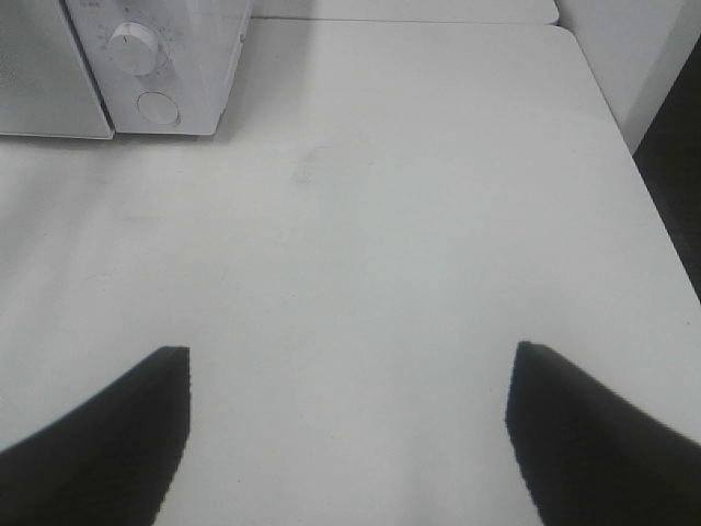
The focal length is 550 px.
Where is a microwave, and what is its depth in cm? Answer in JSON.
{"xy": [93, 68], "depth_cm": 46.1}
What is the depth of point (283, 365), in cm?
37.9
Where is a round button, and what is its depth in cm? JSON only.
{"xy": [157, 106], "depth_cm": 48.9}
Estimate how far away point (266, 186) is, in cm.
49.3
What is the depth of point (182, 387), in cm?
11.3
